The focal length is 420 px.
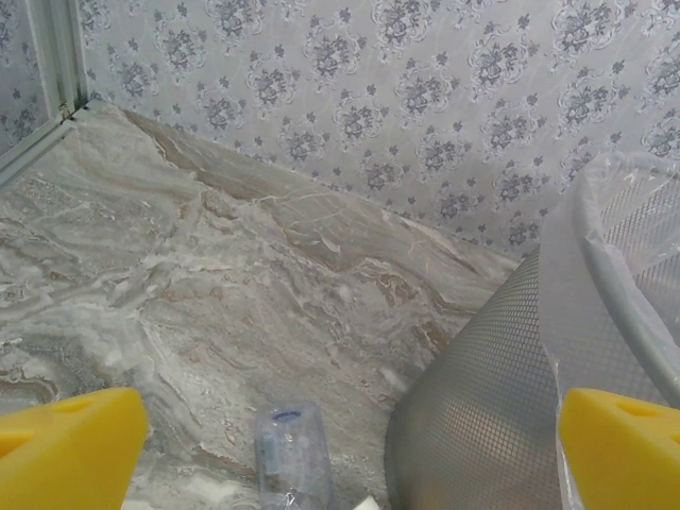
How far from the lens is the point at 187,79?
52.6cm

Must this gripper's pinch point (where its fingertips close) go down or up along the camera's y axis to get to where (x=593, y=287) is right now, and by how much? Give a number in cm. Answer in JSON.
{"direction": "up", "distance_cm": 2.2}

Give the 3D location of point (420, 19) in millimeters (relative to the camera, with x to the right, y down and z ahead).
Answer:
(80, -250, 439)

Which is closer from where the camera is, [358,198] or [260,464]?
[260,464]

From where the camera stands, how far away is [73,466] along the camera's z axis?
0.07m

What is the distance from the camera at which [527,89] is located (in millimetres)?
471

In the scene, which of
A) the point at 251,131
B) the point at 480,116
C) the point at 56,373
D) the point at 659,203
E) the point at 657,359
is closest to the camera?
the point at 657,359

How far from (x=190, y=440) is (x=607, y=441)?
326 mm

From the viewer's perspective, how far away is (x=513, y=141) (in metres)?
0.52

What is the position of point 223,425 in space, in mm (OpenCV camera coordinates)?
(-101, 141, 345)

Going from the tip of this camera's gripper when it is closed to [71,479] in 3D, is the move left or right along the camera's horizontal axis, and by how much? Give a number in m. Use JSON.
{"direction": "left", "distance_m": 0.048}

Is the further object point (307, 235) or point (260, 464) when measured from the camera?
point (307, 235)

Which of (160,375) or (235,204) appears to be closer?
(160,375)

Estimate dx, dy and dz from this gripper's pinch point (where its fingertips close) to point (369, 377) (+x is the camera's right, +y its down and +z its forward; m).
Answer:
(0.023, 0.088, 0.328)

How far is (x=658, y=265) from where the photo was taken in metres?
0.33

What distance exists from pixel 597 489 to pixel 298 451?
305 mm

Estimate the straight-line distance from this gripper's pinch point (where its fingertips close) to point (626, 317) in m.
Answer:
0.12

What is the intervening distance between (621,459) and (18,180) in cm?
53.4

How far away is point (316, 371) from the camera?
0.41m

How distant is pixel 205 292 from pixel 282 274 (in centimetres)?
8.5

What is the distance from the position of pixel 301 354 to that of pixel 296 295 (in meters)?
0.07

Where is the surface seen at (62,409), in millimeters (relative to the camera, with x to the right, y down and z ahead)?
(-54, 29, 78)

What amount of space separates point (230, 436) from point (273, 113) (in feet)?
1.28

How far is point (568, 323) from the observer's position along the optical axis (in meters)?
0.19

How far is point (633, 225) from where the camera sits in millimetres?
312

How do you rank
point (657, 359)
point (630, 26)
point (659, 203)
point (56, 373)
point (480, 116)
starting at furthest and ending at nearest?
point (480, 116), point (630, 26), point (56, 373), point (659, 203), point (657, 359)

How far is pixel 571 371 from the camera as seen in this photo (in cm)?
18.3
